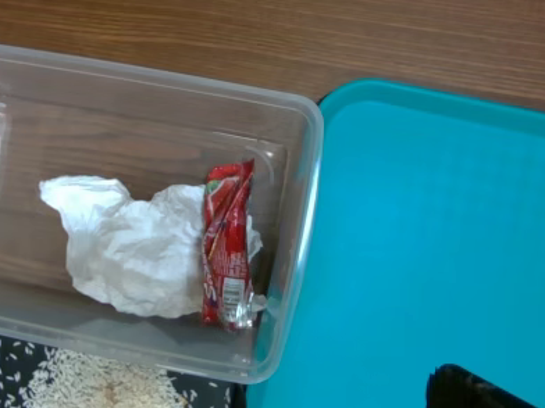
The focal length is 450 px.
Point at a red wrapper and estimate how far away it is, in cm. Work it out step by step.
Position in the image: (230, 312)
Endpoints: (226, 166), (229, 329)
Apparent span = √((229 - 226)² + (329 - 166)²) = 163 px
Actual span ≈ 12.9 cm
Depth = focal length · actual span / apparent span = 450 · 12.9 / 163 = 35.6 cm
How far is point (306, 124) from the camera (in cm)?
28.9
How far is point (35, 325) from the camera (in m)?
0.303
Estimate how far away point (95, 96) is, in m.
0.361
